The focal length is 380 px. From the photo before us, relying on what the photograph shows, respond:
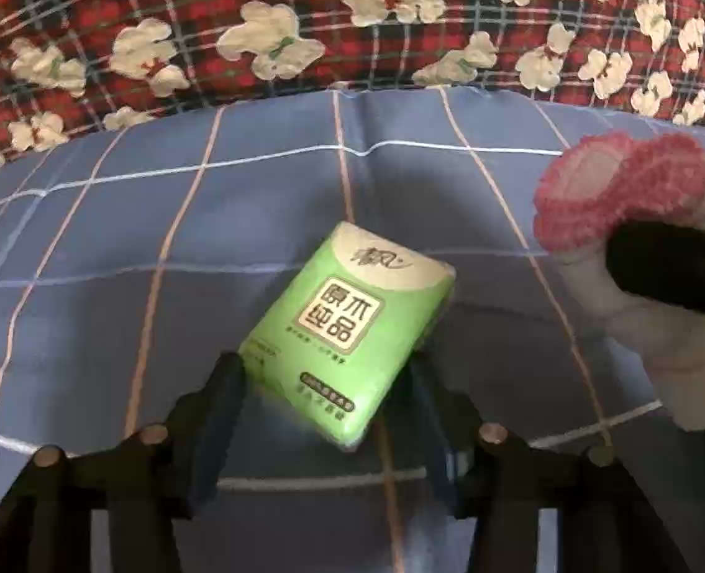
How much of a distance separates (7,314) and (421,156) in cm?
26.3

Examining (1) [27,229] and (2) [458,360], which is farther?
(1) [27,229]

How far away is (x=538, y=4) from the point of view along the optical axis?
8.69 inches

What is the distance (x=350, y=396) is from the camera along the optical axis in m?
0.105

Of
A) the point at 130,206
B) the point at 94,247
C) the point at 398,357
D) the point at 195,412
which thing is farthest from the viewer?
the point at 130,206

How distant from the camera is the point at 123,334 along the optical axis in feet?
0.462

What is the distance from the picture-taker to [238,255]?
0.554 ft

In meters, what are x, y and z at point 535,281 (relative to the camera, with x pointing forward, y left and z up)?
(0.165, -0.086, 0.002)

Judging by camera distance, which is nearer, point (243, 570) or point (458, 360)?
point (243, 570)

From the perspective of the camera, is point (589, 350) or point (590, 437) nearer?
point (590, 437)

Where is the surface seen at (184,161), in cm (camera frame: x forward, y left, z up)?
(22.3, 11.0, 8.1)

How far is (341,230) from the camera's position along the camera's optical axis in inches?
5.50

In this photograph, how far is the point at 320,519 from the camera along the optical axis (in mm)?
104

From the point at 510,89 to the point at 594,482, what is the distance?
0.338 metres

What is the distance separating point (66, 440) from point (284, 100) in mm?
264

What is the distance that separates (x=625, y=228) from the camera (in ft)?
0.249

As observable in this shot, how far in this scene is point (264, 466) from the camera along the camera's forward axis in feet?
0.373

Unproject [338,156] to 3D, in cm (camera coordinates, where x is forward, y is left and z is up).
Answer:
(22.0, 0.8, 7.8)

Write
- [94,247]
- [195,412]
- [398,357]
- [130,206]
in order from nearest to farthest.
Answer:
[195,412], [398,357], [94,247], [130,206]

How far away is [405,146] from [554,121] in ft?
0.493

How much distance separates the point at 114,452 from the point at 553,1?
1.267 feet

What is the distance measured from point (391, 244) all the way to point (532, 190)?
0.425 feet

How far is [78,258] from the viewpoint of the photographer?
6.64 inches
